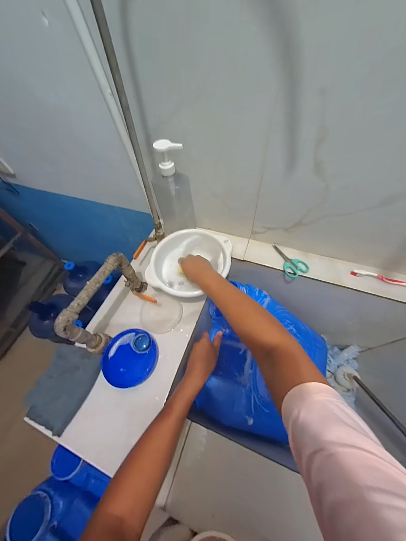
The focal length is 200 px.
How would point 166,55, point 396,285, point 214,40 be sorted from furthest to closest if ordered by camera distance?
point 396,285 → point 166,55 → point 214,40

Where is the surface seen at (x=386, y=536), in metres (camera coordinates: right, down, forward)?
(0.118, 0.171, 0.127)

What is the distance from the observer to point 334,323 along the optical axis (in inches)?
31.82

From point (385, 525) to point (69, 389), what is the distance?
526 millimetres

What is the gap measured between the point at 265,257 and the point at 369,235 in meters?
0.266

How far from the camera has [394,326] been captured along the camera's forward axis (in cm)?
64.0

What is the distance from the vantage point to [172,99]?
410 millimetres

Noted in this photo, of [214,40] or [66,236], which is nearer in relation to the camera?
[214,40]

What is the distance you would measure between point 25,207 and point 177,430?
152.7cm

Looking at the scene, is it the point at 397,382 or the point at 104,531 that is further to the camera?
the point at 397,382

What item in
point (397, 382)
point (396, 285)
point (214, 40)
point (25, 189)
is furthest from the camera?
point (25, 189)

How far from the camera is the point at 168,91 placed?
0.401 metres

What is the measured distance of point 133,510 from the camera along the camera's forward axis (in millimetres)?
260

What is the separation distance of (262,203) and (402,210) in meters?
0.286

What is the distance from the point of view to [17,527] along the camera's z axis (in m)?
0.654

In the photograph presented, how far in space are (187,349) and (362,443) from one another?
35.8 cm

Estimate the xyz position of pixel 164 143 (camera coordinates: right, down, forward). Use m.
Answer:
(-0.083, -0.275, 0.428)

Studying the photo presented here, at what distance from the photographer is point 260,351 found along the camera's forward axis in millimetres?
295

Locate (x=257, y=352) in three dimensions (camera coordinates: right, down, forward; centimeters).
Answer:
(8.3, 12.5, 30.2)

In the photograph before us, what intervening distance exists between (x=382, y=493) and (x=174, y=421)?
285 millimetres

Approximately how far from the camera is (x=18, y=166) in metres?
0.903

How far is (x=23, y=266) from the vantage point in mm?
1740

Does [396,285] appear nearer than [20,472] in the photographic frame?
Yes
